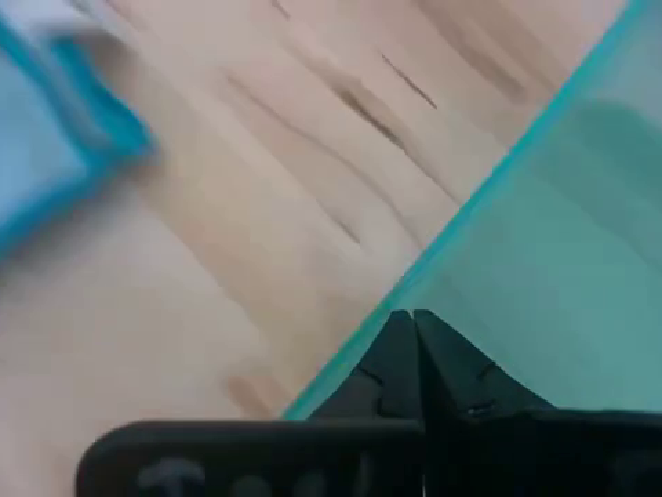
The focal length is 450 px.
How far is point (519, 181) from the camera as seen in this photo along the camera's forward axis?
0.505ft

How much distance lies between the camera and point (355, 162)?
15.8cm

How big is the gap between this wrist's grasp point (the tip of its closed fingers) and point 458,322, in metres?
0.04

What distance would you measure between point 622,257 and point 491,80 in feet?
0.26

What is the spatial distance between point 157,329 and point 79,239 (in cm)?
4.2

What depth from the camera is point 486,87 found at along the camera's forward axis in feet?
0.53

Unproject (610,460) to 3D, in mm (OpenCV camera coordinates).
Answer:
(22, 17, 33)

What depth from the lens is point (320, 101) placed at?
16.4cm

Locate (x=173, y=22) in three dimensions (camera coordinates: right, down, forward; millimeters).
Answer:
(-60, -86, 174)

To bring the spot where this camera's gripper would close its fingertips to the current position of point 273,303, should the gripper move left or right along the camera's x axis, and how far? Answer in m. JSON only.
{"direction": "left", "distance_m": 0.037}

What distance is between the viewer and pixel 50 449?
14.4cm

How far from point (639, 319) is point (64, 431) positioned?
0.19 meters

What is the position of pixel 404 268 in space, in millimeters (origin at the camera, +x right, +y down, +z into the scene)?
(25, 7, 150)

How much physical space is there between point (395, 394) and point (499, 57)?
147 millimetres

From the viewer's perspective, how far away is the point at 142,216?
15.8 centimetres

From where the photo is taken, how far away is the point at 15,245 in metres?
0.16

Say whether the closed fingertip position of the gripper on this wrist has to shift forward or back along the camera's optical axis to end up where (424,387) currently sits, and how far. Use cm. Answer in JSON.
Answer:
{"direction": "back", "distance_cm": 2.4}

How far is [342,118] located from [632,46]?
115 millimetres

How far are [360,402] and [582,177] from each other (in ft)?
0.44

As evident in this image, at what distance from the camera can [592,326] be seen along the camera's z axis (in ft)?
0.47

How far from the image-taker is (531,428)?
4.4 centimetres

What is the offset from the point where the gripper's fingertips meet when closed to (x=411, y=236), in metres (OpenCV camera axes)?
(0.010, -0.023, 0.044)
